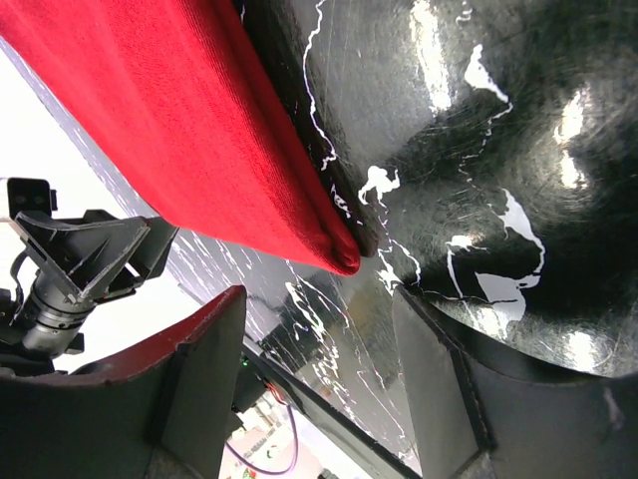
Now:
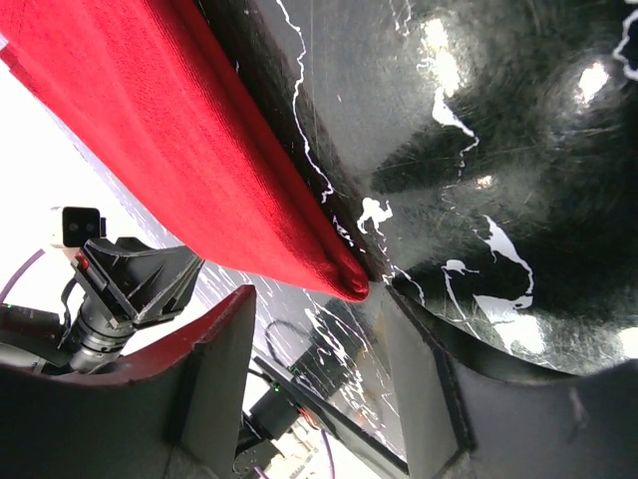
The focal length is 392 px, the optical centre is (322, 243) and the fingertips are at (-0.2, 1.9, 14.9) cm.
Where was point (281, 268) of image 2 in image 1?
[269, 238]
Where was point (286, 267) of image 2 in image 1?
[275, 237]
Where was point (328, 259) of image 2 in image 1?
[322, 231]
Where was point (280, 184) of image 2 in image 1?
[279, 147]
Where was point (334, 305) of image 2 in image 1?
[319, 279]
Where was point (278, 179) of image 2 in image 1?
[278, 141]
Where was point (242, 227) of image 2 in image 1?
[230, 192]
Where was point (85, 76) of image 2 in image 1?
[63, 14]
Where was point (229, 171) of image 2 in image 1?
[225, 129]
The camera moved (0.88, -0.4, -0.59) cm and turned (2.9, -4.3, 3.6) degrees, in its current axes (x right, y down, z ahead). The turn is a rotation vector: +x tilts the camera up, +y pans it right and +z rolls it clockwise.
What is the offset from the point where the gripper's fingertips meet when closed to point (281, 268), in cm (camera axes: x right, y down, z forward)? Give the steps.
In image 1: (269, 238)
Lens distortion: small
Corrected for the turn = (269, 238) rotated by (-2.9, 4.3, -3.6) degrees = (299, 260)
Shift in x = 299 - 281 = 18 px
Pixels from centre = 299 - 322 = -23 px
Depth = (focal length * move right - pixels from centre * move ahead) / shift = (392 * 0.88 - (-23) * (-0.59)) / 18 = (344.96 - 13.57) / 18 = 331.39 / 18 = 18.4 cm
Right of the camera = (x - centre x) * depth / focal length = (281 - 322) * 18.4 / 392 = -1.9 cm
Down from the camera = (y - centre y) * depth / focal length = (268 - 243) * 18.4 / 392 = 1.2 cm
Offset = (right, down, depth) - fingertips = (-1.9, 1.2, 18.4) - (-0.2, 1.9, 14.9) = (-1.7, -0.7, 3.5) cm
Would the fingertips close on that exact spot? no
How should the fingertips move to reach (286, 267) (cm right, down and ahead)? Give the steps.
In image 1: (275, 237)
Lens distortion: small
Corrected for the turn = (275, 237) rotated by (-2.9, 4.3, -3.6) degrees = (305, 259)
Shift in x = 305 - 286 = 19 px
Pixels from centre = 305 - 322 = -17 px
Depth = (focal length * move right - pixels from centre * move ahead) / shift = (392 * 0.88 - (-17) * (-0.59)) / 19 = (344.96 - 10.03) / 19 = 334.93 / 19 = 17.6 cm
Right of the camera = (x - centre x) * depth / focal length = (286 - 322) * 17.6 / 392 = -1.6 cm
Down from the camera = (y - centre y) * depth / focal length = (267 - 243) * 17.6 / 392 = 1.1 cm
Offset = (right, down, depth) - fingertips = (-1.6, 1.1, 17.6) - (-0.2, 1.9, 14.9) = (-1.4, -0.8, 2.7) cm
Would the fingertips close on that exact spot? no
